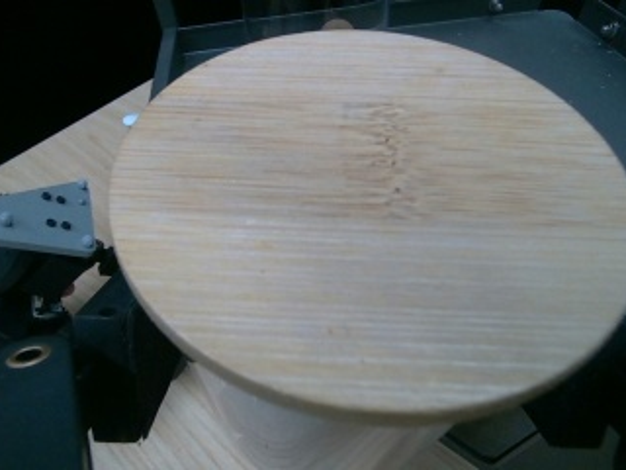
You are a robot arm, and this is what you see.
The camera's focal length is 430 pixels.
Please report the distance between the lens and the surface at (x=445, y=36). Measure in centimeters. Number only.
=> 31.1
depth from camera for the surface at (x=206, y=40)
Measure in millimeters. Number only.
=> 309
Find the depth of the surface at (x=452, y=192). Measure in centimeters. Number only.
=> 6.8
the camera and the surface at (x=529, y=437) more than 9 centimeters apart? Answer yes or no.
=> yes
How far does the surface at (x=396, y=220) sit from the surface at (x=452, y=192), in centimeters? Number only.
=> 1.1
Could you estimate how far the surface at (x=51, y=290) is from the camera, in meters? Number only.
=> 0.218
